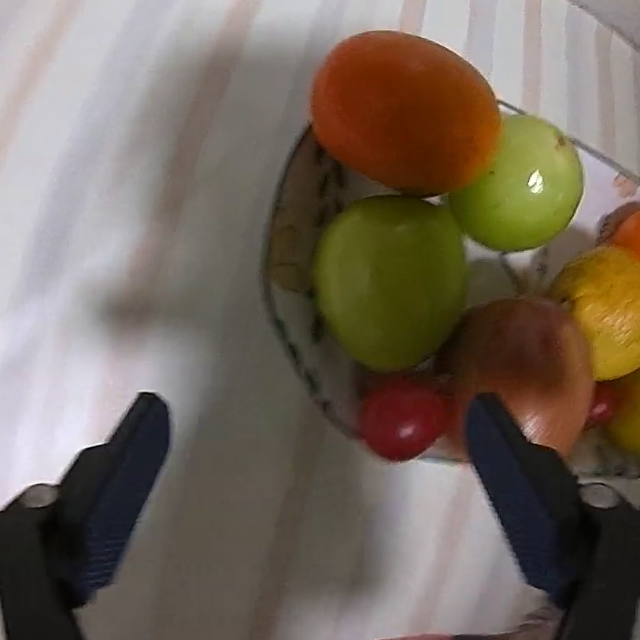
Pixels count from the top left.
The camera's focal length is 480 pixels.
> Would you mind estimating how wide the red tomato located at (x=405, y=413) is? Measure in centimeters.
3.0 centimeters
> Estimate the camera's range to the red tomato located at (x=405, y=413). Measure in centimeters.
14.7 centimeters
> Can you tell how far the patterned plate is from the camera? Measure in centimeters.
18.1 centimeters
